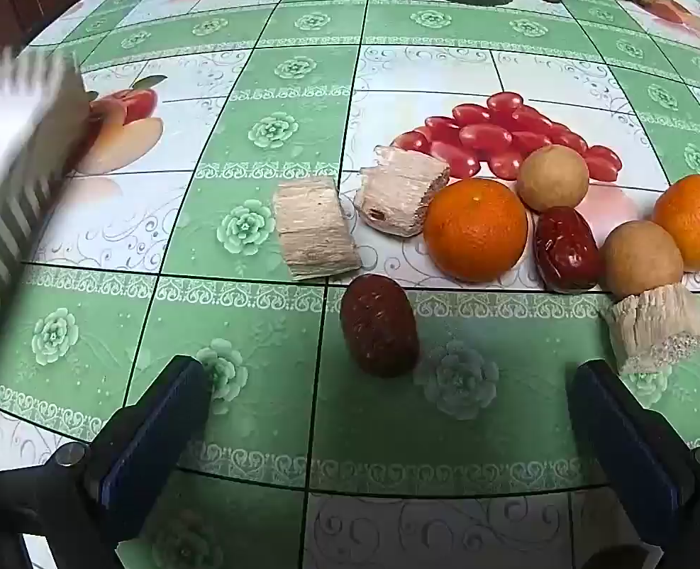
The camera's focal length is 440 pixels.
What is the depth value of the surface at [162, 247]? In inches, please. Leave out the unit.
5.7
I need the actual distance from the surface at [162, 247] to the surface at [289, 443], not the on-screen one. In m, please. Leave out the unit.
0.081
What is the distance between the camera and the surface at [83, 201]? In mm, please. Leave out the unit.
159
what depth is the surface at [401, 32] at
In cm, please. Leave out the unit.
20.6
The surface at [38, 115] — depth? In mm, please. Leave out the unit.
139
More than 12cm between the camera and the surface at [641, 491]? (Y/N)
N
